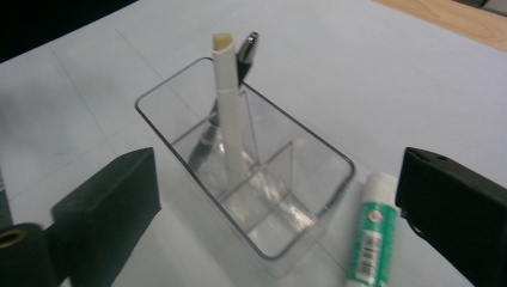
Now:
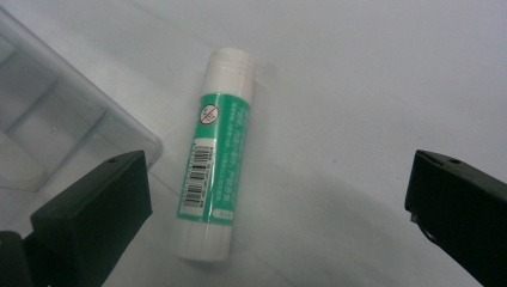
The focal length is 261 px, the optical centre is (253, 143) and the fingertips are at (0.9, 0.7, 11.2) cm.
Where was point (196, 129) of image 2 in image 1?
[365, 223]
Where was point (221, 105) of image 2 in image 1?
[384, 211]
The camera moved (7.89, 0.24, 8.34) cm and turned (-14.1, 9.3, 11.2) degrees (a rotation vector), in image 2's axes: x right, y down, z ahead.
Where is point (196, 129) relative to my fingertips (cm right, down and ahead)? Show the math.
Same point in image 1: (365, 223)
Lens distortion: small
Corrected for the turn = (365, 223) rotated by (14.1, -9.3, -11.2) degrees = (321, 137)
Disparity in x = 321 − 196 = 125 px
Pixels from centre = 321 − 253 = 68 px
Depth = (focal length × move right − pixels from centre × move ahead) ÷ disparity = (261 × 7.89 − 68 × 8.34) ÷ 125 = (2059.29 − 567.12) ÷ 125 = 1492.17 ÷ 125 = 11.9 cm
Right of the camera = (x − centre x) × depth ÷ focal length = (196 − 253) × 11.9 ÷ 261 = -2.6 cm
Down from the camera = (y − centre y) × depth ÷ focal length = (129 − 143) × 11.9 ÷ 261 = -0.6 cm
Offset = (right, down, depth) − fingertips = (-2.6, -0.6, 11.9) − (0.9, 0.7, 11.2) = (-3.5, -1.3, 0.7) cm
Between the fingers? maybe
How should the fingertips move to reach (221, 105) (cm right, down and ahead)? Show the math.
Same point in image 1: (384, 211)
Lens distortion: small
Corrected for the turn = (384, 211) rotated by (14.1, -9.3, -11.2) degrees = (336, 123)
Disparity in x = 336 − 221 = 115 px
Pixels from centre = 336 − 253 = 83 px
Depth = (focal length × move right − pixels from centre × move ahead) ÷ disparity = (261 × 7.89 − 83 × 8.34) ÷ 115 = (2059.29 − 692.22) ÷ 115 = 1367.07 ÷ 115 = 11.9 cm
Right of the camera = (x − centre x) × depth ÷ focal length = (221 − 253) × 11.9 ÷ 261 = -1.5 cm
Down from the camera = (y − centre y) × depth ÷ focal length = (105 − 143) × 11.9 ÷ 261 = -1.7 cm
Offset = (right, down, depth) − fingertips = (-1.5, -1.7, 11.9) − (0.9, 0.7, 11.2) = (-2.4, -2.4, 0.7) cm
Between the fingers? no
